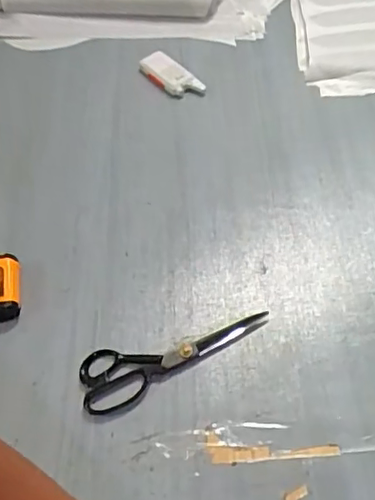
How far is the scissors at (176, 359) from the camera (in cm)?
71.9
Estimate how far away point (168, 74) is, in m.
0.992
